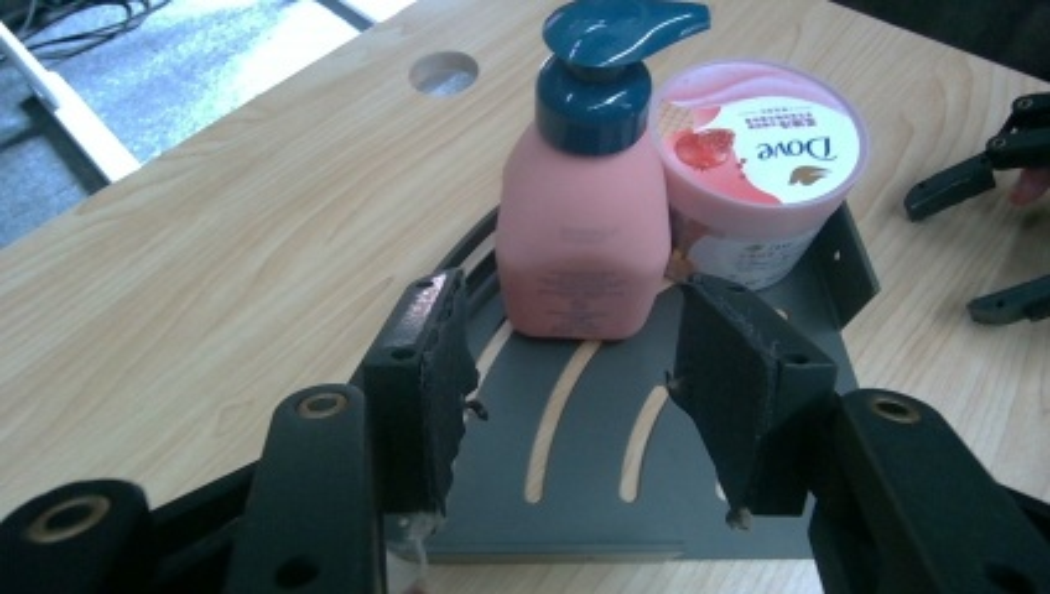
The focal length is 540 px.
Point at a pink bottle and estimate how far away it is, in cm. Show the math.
Position in the image: (580, 228)
Edge pixels: (512, 153), (663, 178)
Size in the image = sqrt((663 - 512)^2 + (178 - 153)^2) = 153 px
Real size: about 5.6 cm
Distance = focal length * real size / size in the image = 540 * 5.6 / 153 = 19.8 cm
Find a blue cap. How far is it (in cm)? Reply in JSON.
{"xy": [603, 33], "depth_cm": 15.6}
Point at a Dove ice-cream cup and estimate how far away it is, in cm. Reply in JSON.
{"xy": [759, 134], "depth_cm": 23.7}
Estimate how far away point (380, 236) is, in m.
0.306
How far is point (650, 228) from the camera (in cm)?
19.8
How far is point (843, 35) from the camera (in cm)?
38.8
